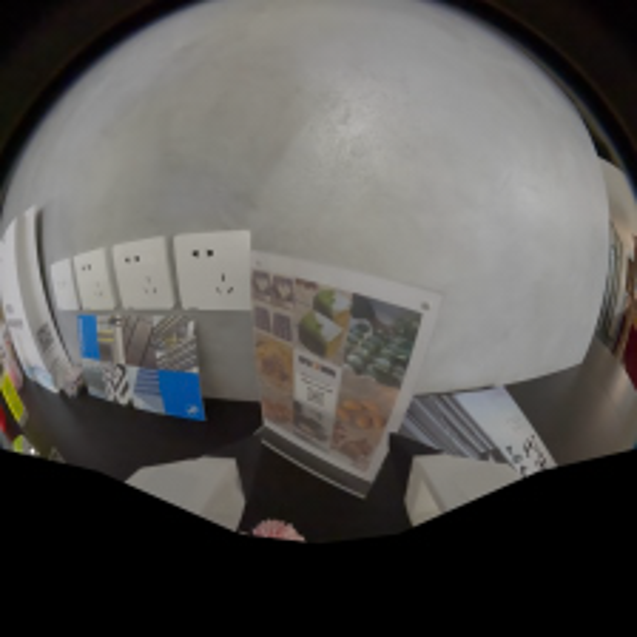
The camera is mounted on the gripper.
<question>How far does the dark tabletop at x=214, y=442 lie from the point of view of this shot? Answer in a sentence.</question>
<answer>It's about 10.1 in away.</answer>
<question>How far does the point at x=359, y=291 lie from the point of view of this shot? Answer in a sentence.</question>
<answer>It's about 6.3 in away.</answer>
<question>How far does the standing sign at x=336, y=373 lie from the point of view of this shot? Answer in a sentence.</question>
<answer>It's about 7.6 in away.</answer>
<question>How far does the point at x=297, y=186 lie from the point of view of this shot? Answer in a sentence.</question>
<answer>It's about 8.5 in away.</answer>
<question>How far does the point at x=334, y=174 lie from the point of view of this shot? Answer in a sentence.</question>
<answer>It's about 8.3 in away.</answer>
